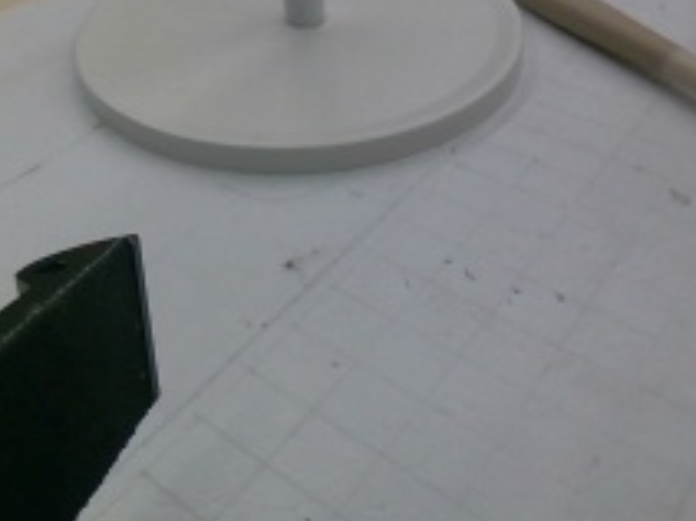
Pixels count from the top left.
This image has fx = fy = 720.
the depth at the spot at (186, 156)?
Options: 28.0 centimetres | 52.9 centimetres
28.0 centimetres
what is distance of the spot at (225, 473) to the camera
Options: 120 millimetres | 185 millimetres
185 millimetres
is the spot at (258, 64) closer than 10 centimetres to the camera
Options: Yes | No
No
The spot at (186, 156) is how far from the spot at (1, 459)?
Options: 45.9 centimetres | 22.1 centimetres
22.1 centimetres
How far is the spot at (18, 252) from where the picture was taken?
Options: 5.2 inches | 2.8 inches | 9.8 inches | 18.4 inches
9.8 inches
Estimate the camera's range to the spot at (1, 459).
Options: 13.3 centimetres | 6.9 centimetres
6.9 centimetres
